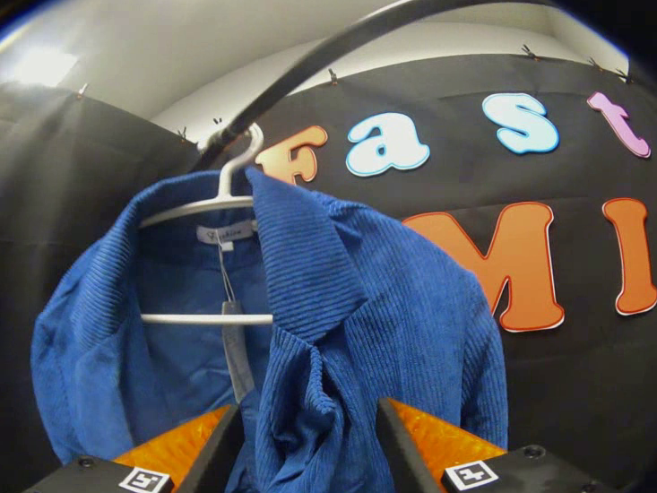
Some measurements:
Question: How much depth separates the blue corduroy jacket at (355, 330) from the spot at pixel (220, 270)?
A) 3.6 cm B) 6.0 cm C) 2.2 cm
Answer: B

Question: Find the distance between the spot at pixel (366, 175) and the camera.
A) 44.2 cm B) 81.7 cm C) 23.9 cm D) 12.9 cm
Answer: B

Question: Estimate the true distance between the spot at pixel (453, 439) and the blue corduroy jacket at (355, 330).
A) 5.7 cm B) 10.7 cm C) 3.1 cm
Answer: B

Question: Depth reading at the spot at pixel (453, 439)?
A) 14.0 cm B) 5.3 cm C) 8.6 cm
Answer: C

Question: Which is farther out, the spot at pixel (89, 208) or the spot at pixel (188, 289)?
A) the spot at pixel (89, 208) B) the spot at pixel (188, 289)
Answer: A

